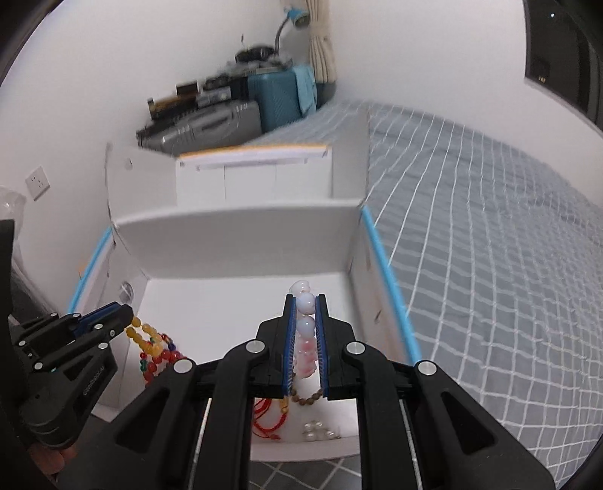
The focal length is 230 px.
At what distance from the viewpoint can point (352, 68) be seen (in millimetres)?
911

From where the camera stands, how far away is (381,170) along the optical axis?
0.591m

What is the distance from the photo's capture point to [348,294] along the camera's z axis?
1.003ft

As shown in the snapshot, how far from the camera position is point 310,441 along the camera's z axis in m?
0.175

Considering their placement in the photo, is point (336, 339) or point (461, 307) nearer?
point (336, 339)

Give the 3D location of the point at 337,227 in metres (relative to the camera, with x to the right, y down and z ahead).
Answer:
(0.035, -0.022, 0.270)

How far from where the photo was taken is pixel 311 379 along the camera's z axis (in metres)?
0.226

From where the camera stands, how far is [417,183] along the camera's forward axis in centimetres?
54.8

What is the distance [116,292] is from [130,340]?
74 millimetres

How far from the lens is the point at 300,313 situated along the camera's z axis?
0.116 m

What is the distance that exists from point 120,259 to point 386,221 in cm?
45.4

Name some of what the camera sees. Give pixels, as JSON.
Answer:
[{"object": "pink bracelet", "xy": [305, 305]}]

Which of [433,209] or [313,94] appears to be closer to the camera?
[433,209]

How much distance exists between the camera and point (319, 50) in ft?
2.670

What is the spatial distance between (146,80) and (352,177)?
869 millimetres

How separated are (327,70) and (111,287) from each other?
1.175m

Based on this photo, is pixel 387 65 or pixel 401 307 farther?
pixel 387 65

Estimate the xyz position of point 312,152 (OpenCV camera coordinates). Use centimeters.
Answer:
(0.9, -19.3, 45.1)
